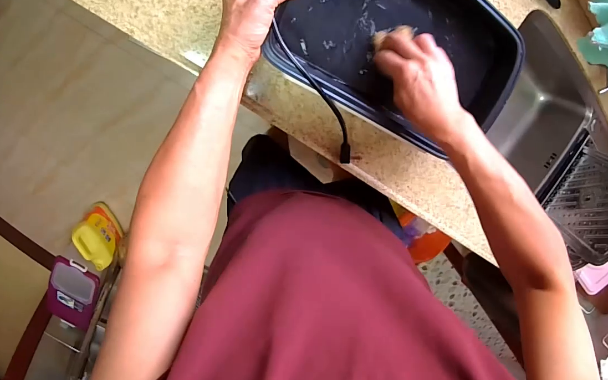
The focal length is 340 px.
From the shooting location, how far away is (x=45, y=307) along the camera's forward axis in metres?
1.202

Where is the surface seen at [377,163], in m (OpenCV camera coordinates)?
(0.127, -0.046, 0.582)

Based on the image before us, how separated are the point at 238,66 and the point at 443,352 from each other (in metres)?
0.335

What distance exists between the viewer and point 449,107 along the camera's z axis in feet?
1.206

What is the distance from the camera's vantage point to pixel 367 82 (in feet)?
1.506

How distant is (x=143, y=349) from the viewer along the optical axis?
21.2cm

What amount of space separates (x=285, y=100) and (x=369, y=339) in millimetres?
386

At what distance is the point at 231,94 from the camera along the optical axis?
1.149 ft

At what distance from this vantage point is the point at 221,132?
0.347 m

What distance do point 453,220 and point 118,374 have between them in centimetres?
64.2

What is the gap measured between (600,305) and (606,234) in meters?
0.414

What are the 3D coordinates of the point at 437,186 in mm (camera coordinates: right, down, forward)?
(250, -5, 612)

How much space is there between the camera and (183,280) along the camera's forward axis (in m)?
0.300

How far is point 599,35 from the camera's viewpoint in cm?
32.9

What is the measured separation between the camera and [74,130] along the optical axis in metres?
1.272

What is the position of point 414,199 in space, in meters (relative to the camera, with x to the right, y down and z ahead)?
(0.207, 0.020, 0.623)

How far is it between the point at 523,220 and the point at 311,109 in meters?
0.351
